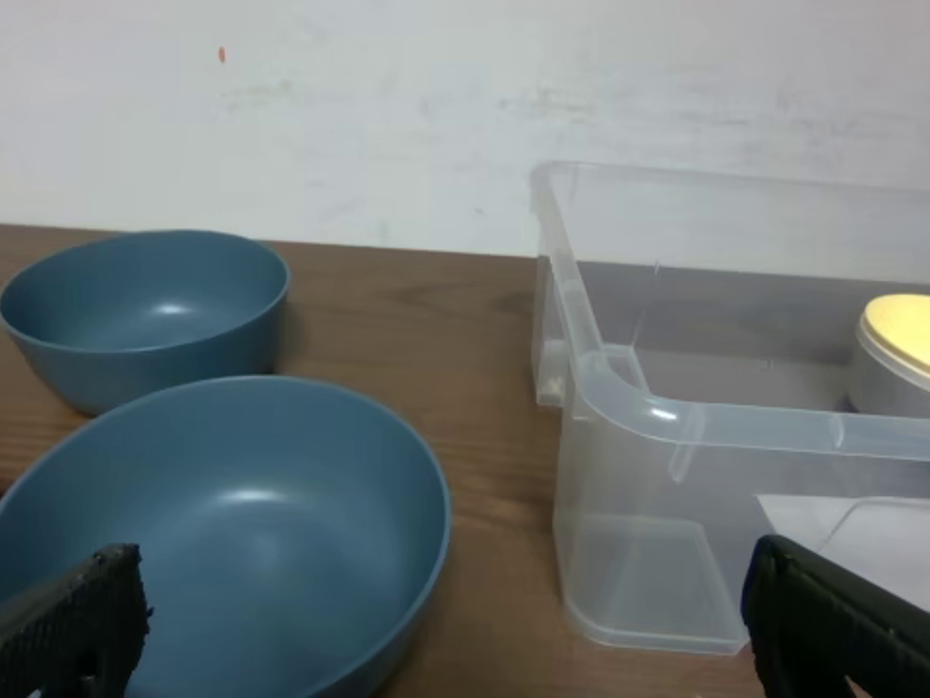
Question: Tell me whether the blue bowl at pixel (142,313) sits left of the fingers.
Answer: Yes

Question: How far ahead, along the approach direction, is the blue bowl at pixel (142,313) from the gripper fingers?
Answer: About 354 mm, forward only.

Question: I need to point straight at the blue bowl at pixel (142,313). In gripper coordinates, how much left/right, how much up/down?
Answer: It's 214 mm to the left and 106 mm down.

